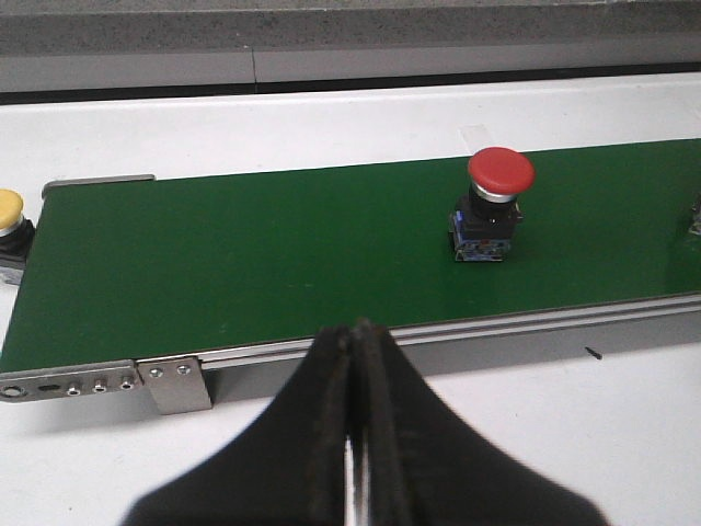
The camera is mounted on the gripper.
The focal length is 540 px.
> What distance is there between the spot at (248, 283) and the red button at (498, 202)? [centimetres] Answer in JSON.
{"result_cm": 16.5}
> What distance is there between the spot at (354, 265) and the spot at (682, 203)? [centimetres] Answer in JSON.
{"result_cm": 25.8}
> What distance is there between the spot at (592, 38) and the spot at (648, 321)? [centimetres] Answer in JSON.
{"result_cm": 33.0}
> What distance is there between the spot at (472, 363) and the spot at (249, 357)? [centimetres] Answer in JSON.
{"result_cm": 16.8}
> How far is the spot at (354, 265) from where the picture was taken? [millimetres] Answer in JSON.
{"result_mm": 360}
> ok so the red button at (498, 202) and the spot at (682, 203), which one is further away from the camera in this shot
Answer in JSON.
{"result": "spot at (682, 203)"}
